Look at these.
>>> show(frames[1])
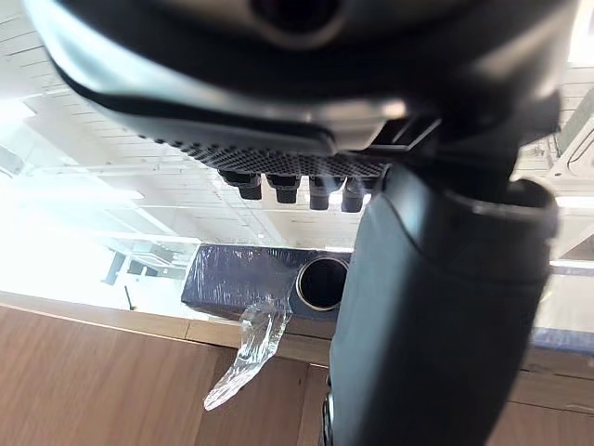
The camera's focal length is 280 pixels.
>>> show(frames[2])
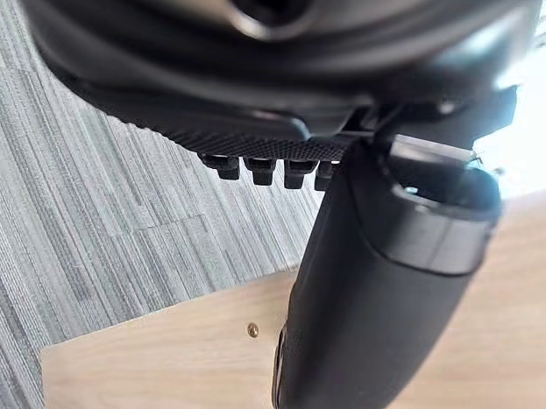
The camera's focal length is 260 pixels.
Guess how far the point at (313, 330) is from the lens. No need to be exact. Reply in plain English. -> 2 inches.
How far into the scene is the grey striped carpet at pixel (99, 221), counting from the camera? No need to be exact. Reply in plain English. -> I'd estimate 29 inches.
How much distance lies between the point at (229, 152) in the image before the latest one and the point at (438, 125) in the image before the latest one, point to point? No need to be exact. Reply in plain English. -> Looks like 2 inches.
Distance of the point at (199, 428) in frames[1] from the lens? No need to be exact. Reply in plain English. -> The point at (199, 428) in frames[1] sits about 9 inches away.
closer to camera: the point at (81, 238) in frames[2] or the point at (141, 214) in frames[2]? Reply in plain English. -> The point at (81, 238) in frames[2] is closest.
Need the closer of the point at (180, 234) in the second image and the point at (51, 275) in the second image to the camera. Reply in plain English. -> The point at (51, 275) in the second image is nearer.
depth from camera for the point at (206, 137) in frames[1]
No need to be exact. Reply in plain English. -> I'd say 2 inches.
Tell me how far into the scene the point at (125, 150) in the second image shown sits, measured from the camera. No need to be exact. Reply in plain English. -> Looks like 34 inches.
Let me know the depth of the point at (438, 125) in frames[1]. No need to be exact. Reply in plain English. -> About 2 inches from the camera.
